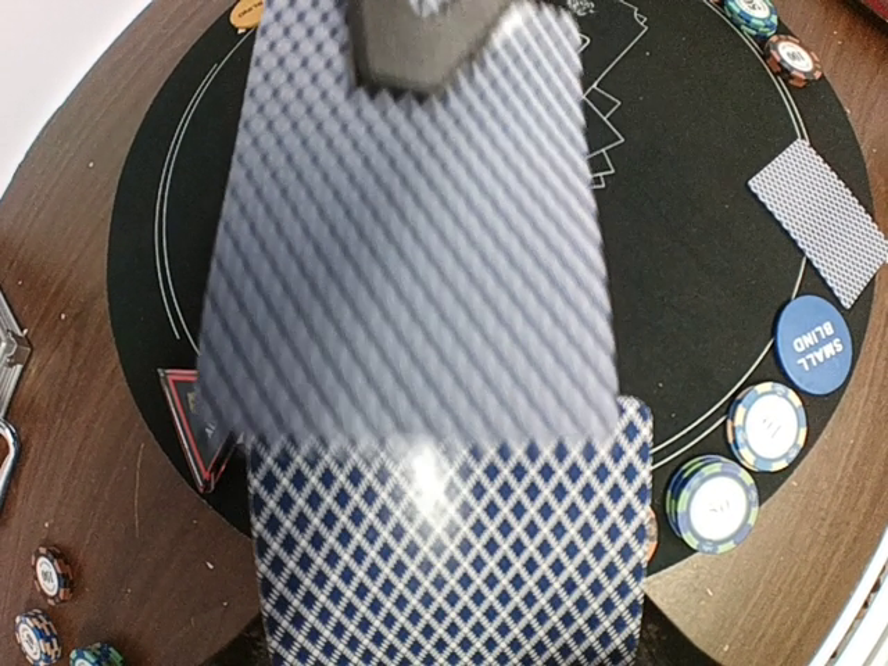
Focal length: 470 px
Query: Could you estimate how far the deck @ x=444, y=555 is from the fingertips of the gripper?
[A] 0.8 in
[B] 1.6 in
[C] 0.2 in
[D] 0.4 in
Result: B
